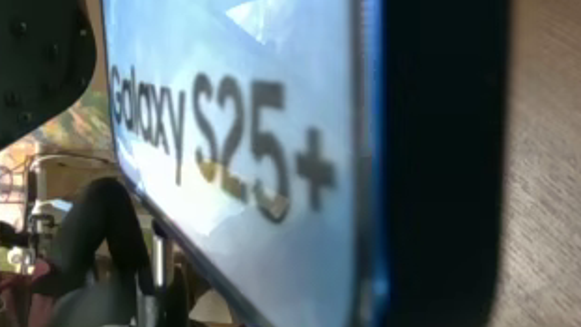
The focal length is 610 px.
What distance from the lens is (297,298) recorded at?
0.036 m

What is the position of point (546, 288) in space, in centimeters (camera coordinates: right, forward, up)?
(12.6, 33.4, -6.3)

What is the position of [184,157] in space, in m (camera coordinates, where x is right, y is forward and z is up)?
(-0.010, 0.056, 0.001)

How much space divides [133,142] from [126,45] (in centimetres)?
1.3

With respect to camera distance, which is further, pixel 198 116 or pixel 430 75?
pixel 198 116

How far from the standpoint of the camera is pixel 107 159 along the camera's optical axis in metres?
2.595

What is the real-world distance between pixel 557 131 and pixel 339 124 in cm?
33.4

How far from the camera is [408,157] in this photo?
2.8 centimetres

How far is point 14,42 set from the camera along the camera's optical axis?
206mm

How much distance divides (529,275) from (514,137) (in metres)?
0.075

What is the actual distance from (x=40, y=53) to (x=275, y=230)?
202 mm

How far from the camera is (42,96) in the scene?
22.0cm

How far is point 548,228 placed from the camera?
0.336m

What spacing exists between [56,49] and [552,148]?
253 mm

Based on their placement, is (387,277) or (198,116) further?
(198,116)

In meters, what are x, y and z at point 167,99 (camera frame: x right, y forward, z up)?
(-0.012, 0.060, 0.006)

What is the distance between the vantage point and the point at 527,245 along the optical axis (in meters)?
0.344

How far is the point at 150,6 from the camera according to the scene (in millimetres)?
61

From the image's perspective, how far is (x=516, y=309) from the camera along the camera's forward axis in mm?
347
